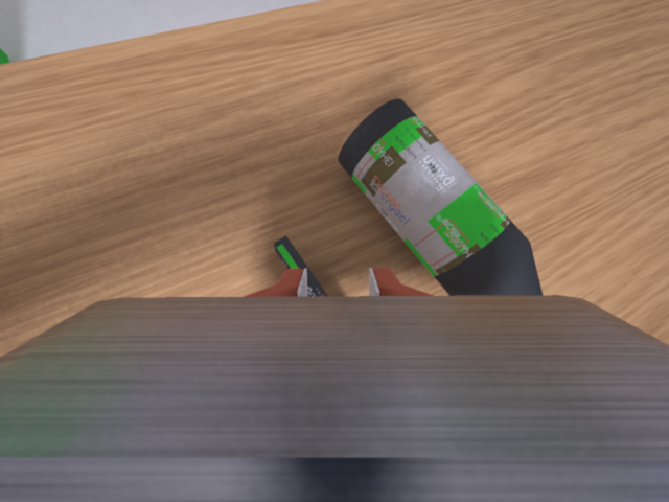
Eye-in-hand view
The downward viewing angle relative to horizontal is 72 deg.
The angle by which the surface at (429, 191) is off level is 28 deg.
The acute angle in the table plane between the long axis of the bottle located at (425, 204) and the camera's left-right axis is 51 deg.
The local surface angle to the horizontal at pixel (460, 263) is 54 deg.
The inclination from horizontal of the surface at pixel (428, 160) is 5 deg.
